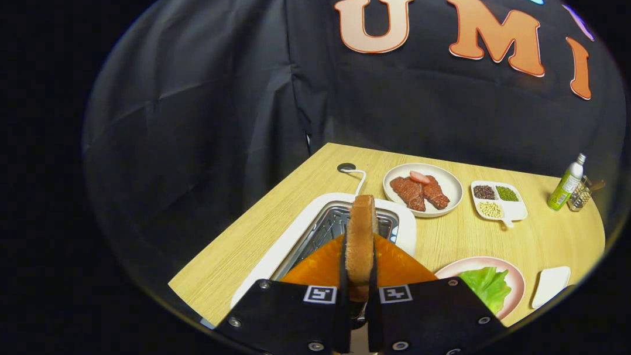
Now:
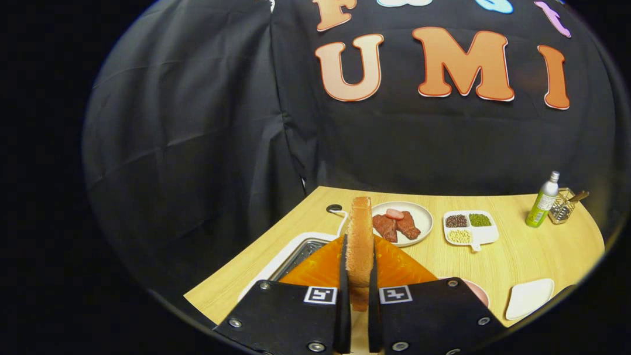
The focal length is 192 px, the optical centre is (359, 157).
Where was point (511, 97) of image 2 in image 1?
[541, 74]
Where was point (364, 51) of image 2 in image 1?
[392, 6]
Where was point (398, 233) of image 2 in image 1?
[425, 201]
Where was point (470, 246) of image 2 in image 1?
[502, 221]
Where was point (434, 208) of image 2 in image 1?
[459, 175]
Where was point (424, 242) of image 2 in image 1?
[454, 214]
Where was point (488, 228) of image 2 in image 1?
[516, 203]
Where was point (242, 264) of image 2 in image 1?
[233, 237]
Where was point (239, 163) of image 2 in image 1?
[238, 117]
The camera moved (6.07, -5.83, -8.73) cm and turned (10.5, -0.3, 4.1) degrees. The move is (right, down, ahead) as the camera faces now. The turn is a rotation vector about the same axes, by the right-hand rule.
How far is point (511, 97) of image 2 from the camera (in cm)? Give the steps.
Match in image 1: (541, 74)
Lens distortion: too large to triangulate
Depth ≈ 50.9 cm
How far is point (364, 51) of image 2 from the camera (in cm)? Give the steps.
Match in image 1: (392, 6)
Lens distortion: too large to triangulate
Depth ≈ 68.6 cm
